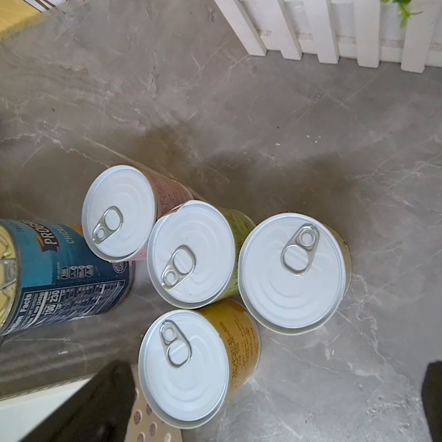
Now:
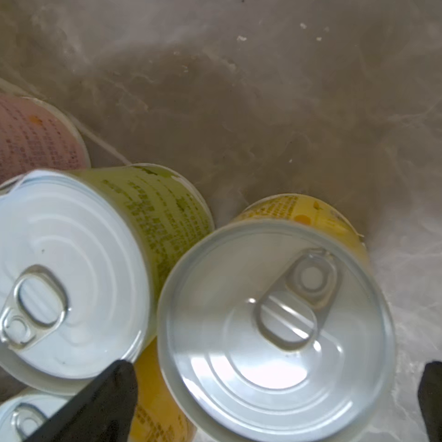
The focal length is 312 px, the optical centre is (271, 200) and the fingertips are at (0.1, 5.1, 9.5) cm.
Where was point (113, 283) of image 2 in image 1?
[217, 251]
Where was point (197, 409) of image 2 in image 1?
[254, 310]
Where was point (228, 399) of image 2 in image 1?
[269, 304]
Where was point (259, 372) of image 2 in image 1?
[283, 287]
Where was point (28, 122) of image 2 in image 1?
[174, 188]
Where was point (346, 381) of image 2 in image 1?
[324, 289]
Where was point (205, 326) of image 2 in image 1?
[259, 265]
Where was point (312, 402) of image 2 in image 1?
[308, 302]
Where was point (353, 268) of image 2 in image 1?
[324, 232]
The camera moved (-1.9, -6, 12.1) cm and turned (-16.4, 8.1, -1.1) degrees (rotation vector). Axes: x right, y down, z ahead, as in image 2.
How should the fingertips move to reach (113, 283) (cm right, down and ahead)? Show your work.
Match in image 1: (217, 251)
Lens distortion: small
Corrected for the turn = (217, 251) rotated by (16.4, -8.1, 1.1) degrees = (170, 160)
Disparity in y = 160 - 283 = -123 px
Pixels from centre = 160 - 200 = -40 px
Depth = (focal length * move down - pixels from centre * move ahead) / disparity = (312 * (-6) - (-40) * 12.1) / (-123) = (-1872 - (-484)) / (-123) = -1388 / (-123) = 11.3 cm
Right of the camera: about -5.8 cm
Down from the camera: about 2.8 cm
Offset = (right, down, depth) - fingertips = (-5.8, 2.8, 11.3) - (0.1, 5.1, 9.5) = (-5.9, -2.3, 1.8) cm
Between the fingers? no
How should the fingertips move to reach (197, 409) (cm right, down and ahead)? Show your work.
Match in image 1: (254, 310)
Lens distortion: small
Corrected for the turn = (254, 310) rotated by (16.4, -8.1, 1.1) degrees = (210, 217)
Disparity in y = 217 - 409 = -192 px
Pixels from centre = 217 - 200 = 17 px
Depth = (focal length * move down - pixels from centre * move ahead) / disparity = (312 * (-6) - 17 * 12.1) / (-192) = (-1872 - 205.7) / (-192) = -2077.7 / (-192) = 10.8 cm
Right of the camera: about -2.6 cm
Down from the camera: about 6.8 cm
Offset = (right, down, depth) - fingertips = (-2.6, 6.8, 10.8) - (0.1, 5.1, 9.5) = (-2.7, 1.7, 1.3) cm
Between the fingers? no
